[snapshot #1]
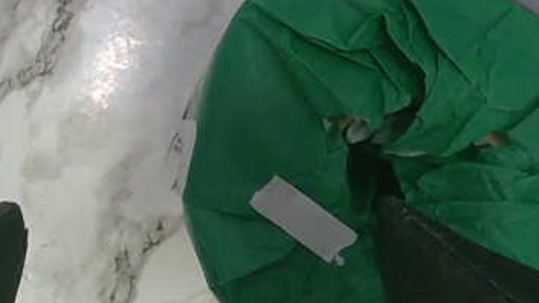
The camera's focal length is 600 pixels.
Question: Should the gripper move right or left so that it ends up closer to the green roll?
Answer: Right.

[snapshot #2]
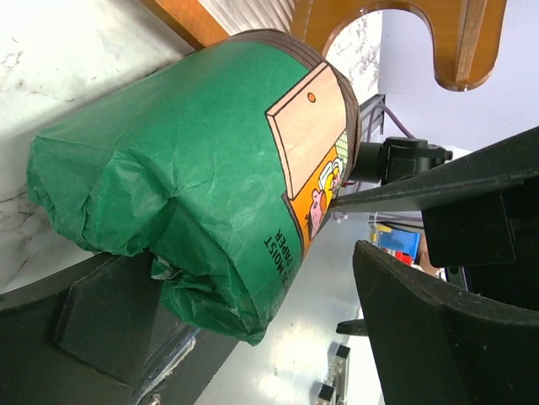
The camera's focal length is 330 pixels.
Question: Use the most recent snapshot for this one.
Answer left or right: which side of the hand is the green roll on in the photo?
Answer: Left.

